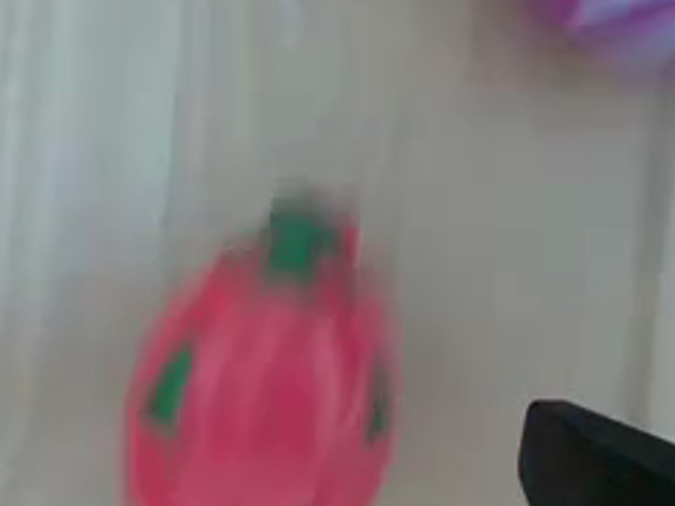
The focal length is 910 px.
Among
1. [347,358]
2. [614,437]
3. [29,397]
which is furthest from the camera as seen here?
[29,397]

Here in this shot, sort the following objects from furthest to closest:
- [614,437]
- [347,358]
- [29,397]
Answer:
[29,397], [347,358], [614,437]

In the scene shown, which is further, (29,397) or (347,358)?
(29,397)

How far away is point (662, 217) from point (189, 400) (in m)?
0.107

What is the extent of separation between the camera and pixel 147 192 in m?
0.183

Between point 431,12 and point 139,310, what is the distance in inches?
3.30

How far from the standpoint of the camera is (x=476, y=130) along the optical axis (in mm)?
193

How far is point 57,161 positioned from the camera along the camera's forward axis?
0.593 ft

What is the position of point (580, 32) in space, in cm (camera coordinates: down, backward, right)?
(-3.6, -16.4, 3.9)

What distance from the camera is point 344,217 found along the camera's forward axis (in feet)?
0.621

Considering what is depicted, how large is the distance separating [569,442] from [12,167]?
124mm

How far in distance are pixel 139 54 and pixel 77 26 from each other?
0.014 m

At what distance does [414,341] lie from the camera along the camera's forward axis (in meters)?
0.191

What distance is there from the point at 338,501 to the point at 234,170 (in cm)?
7.1

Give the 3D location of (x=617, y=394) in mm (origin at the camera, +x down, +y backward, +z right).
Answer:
(29, -197, 54)

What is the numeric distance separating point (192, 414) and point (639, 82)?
115 mm

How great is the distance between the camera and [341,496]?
150 millimetres

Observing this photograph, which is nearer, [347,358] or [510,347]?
[347,358]

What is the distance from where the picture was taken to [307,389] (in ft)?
0.476

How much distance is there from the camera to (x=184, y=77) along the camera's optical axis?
185 mm

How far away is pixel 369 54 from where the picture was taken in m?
0.190

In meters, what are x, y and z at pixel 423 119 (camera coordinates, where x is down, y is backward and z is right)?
(-0.027, -0.192, 0.016)
